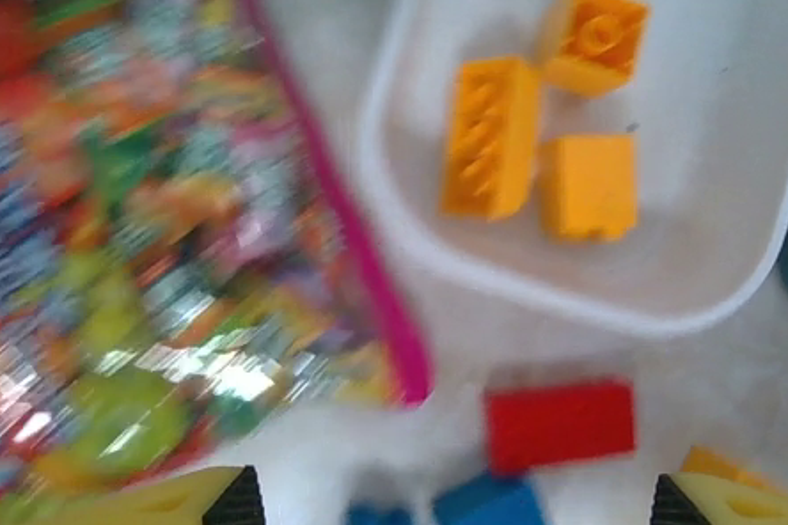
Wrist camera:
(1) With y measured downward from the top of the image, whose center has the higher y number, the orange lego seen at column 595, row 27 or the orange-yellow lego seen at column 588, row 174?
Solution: the orange-yellow lego
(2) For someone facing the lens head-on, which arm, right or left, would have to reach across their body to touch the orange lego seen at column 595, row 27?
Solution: right
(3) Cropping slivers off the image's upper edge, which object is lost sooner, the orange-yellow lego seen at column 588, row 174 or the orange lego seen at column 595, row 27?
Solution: the orange lego
